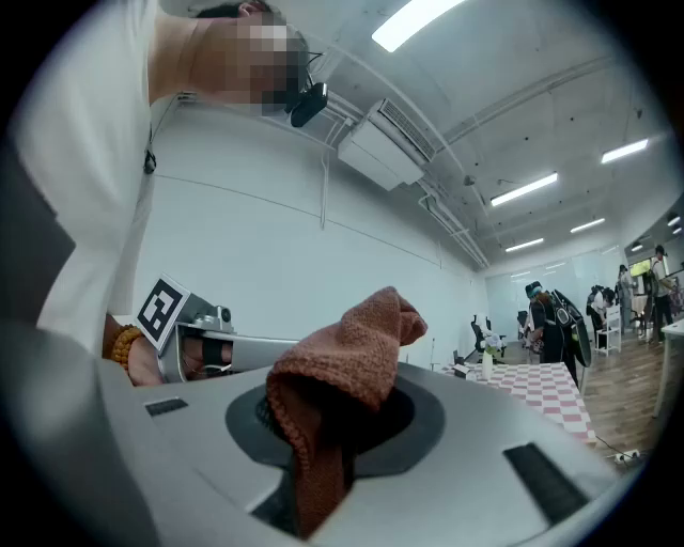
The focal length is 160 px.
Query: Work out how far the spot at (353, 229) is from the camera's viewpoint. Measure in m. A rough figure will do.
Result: 1.7 m
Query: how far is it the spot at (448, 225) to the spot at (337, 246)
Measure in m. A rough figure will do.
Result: 2.3 m
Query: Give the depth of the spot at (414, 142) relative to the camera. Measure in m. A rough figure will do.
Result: 1.3 m
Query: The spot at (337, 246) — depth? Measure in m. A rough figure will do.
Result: 1.6 m
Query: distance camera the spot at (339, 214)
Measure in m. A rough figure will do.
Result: 1.7 m
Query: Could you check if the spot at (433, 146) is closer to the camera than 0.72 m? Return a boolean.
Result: False
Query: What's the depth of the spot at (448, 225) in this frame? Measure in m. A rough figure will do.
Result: 2.6 m
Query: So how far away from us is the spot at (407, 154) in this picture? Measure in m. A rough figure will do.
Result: 1.5 m
